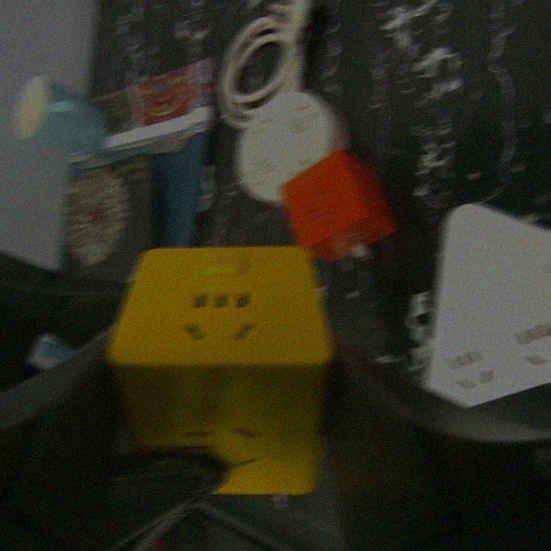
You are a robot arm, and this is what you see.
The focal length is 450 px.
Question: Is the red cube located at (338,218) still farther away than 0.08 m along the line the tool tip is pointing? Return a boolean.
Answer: True

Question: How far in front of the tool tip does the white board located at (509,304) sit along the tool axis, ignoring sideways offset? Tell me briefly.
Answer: Estimated 0.078 m.

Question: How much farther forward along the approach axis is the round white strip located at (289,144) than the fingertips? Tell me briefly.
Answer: 0.266 m from the fingertips.

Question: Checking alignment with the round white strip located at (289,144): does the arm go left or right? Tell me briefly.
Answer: The round white strip located at (289,144)? right.

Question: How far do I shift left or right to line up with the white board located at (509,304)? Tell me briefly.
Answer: Approximately 0.170 m right.

